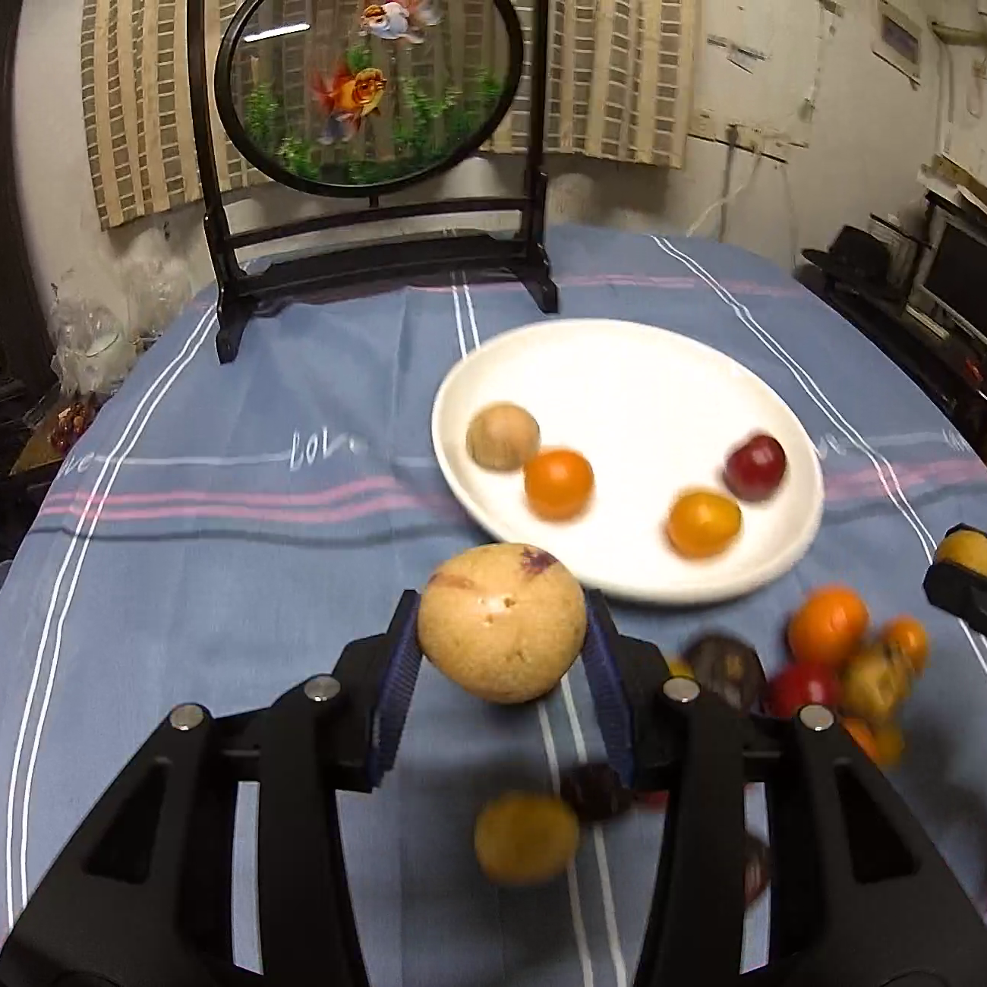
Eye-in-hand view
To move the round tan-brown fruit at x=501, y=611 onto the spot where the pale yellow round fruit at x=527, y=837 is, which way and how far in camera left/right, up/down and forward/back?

Right 9mm; down 94mm; forward 28mm.

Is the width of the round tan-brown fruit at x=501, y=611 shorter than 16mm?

No.

